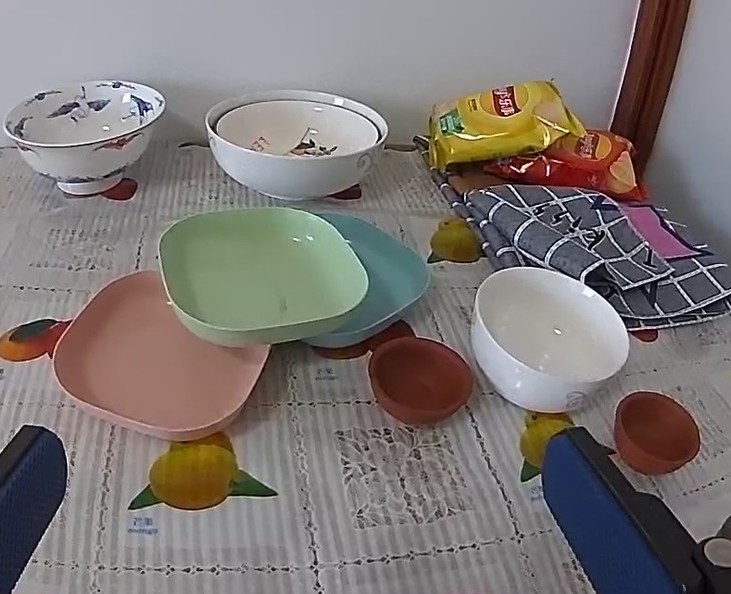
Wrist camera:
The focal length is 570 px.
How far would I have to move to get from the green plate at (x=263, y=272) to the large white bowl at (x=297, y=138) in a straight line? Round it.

approx 11 in

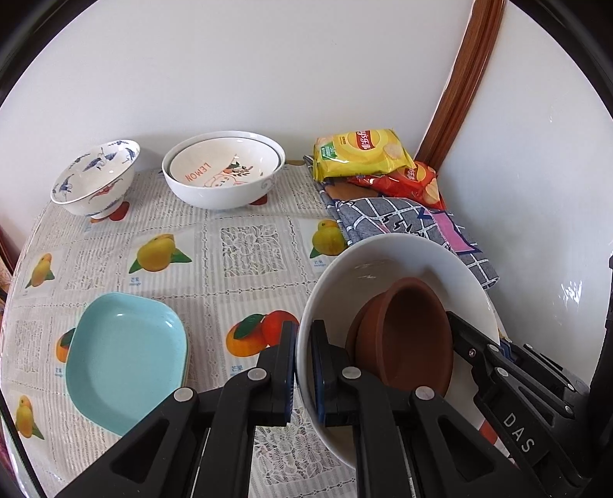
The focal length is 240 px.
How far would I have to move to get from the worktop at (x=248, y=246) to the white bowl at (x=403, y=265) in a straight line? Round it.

approx 9 in

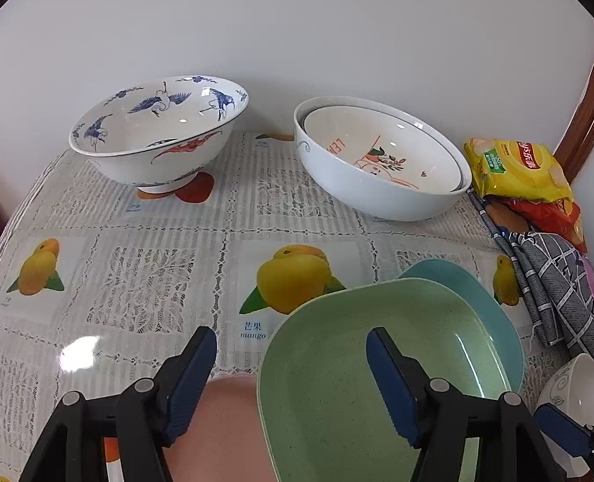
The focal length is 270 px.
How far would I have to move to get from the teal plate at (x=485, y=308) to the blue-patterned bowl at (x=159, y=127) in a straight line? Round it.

approx 15 in

